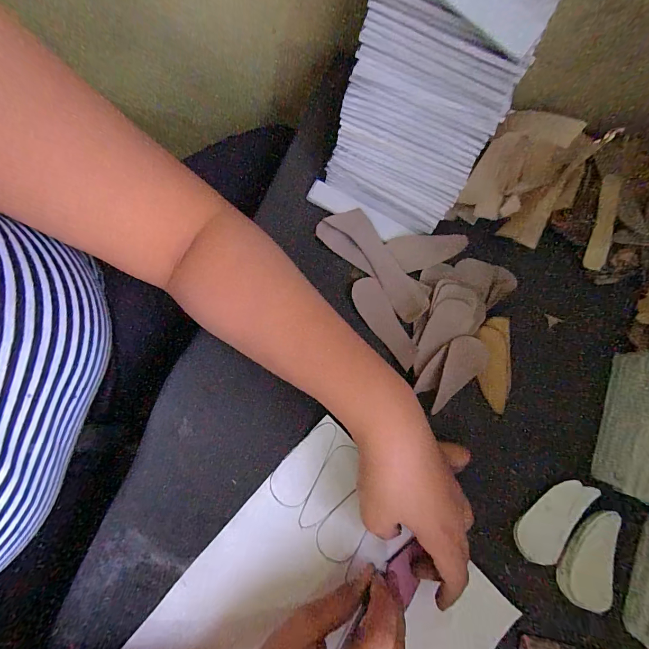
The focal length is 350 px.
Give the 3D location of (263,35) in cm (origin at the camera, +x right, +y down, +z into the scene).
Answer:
(-4.5, -21.5, 26.2)

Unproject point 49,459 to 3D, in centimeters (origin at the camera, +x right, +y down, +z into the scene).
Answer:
(-17.9, 8.9, 23.2)

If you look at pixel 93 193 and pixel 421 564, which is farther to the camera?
pixel 421 564

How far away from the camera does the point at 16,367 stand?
0.659ft

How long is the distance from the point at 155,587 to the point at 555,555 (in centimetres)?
30.3

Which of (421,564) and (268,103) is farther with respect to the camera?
(268,103)

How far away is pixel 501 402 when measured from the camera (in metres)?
0.28

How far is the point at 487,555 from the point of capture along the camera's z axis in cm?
26.8

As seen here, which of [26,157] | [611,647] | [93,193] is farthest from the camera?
[611,647]

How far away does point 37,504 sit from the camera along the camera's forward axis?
230 millimetres

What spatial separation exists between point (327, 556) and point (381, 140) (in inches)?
12.82

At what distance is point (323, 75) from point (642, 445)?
0.36 meters

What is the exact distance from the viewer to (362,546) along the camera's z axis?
0.27m

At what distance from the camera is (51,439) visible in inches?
9.02

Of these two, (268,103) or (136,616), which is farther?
(268,103)

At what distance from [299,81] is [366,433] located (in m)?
0.28

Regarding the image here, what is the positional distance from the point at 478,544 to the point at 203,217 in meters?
0.32

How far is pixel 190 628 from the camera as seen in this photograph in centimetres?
25.1

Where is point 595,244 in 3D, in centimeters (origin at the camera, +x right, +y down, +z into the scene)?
(23.9, -7.0, 29.9)

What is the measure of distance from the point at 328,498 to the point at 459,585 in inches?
4.14

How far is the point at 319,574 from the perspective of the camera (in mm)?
262

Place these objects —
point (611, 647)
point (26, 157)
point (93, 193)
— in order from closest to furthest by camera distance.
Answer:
point (26, 157), point (93, 193), point (611, 647)

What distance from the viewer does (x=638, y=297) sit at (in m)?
0.30
